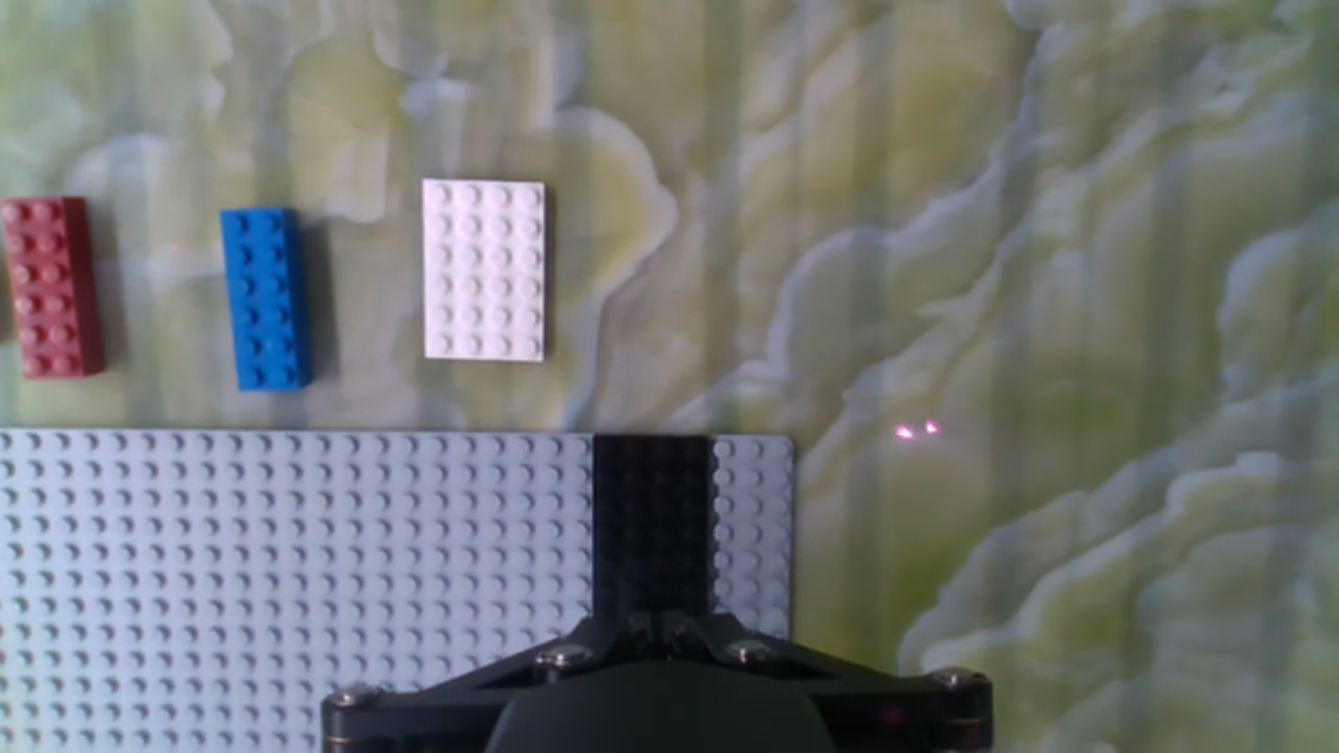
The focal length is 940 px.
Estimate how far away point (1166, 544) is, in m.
0.268
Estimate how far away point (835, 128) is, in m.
0.251
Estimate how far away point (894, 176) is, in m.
0.253
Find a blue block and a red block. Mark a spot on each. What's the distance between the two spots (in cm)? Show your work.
Blue block: pixel (262, 241), depth ≈ 24.6 cm
Red block: pixel (44, 220), depth ≈ 24.5 cm
Difference in the image plane ≈ 5.6 cm
Depth difference = 24.6 - 24.5 = 0.1 cm
Total distance = sqrt(difference in the image plane^2 + depth difference^2) = sqrt(5.6^2 + 0.1^2) = 5.6 cm
